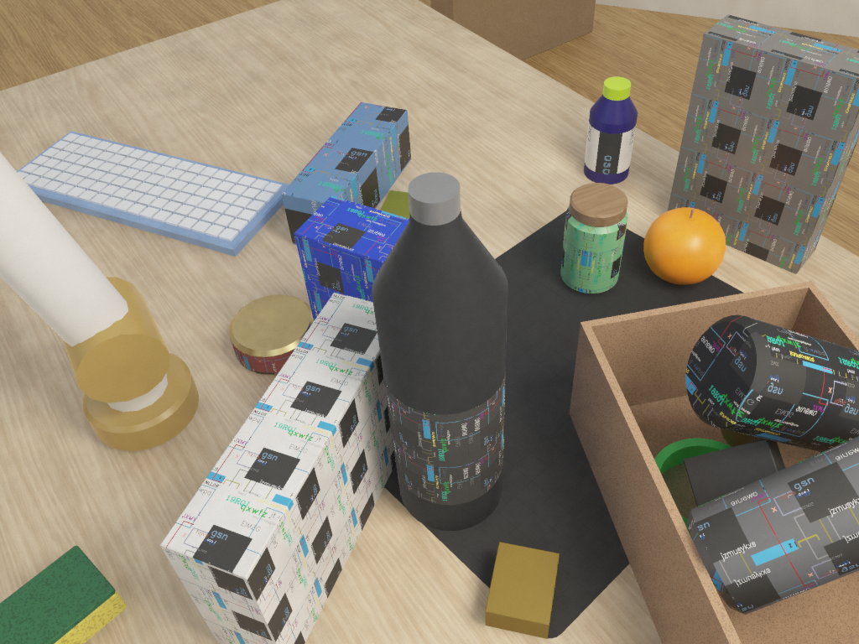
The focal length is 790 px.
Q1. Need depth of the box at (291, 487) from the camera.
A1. ~0.509m

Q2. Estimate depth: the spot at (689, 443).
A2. ~0.663m

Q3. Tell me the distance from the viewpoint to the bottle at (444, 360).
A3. ~0.496m

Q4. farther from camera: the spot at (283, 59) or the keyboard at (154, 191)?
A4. the spot at (283, 59)

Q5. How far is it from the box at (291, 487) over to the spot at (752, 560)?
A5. ~0.286m

